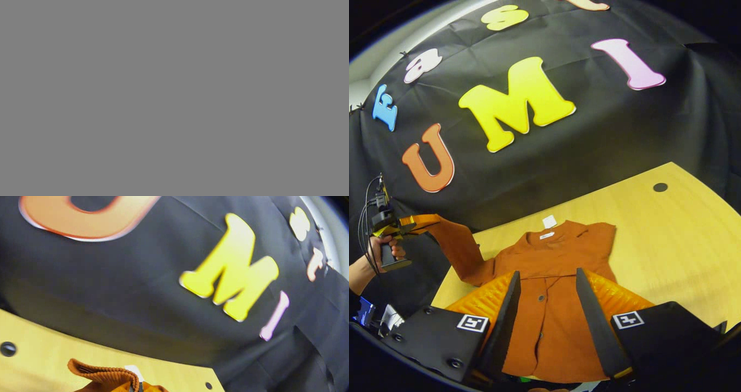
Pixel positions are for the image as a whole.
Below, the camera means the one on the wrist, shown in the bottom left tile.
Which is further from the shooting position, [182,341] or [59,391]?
[182,341]

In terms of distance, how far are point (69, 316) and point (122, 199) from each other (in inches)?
14.70

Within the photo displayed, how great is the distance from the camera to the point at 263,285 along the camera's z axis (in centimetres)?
54.2

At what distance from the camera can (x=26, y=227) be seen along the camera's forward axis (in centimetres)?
20.0

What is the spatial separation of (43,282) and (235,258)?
1.699 ft

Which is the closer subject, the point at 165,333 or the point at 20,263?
the point at 20,263

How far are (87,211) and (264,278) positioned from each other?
0.58 m

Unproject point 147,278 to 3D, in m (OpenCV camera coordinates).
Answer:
(-0.062, -0.043, 0.377)

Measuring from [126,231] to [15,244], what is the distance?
0.26m

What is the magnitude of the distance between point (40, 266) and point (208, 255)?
0.41 m

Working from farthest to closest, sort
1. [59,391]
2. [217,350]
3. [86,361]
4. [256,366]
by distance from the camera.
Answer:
[256,366]
[217,350]
[86,361]
[59,391]

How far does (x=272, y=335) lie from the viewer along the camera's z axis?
76.5 centimetres

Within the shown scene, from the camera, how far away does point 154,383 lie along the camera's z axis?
0.46 meters

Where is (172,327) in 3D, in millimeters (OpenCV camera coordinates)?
(-4, 118, 496)

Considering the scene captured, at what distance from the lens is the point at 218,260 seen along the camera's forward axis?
0.42 metres

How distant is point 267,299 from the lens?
0.59m

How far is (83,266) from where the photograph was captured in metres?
0.31

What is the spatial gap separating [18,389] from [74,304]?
28.9 centimetres

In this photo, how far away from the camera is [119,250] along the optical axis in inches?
12.65

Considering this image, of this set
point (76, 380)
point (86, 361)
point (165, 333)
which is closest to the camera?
point (76, 380)

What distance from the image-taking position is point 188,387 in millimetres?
532

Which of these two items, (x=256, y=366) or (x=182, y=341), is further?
(x=256, y=366)

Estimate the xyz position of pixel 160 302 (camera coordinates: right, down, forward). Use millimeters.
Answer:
(-36, 26, 426)
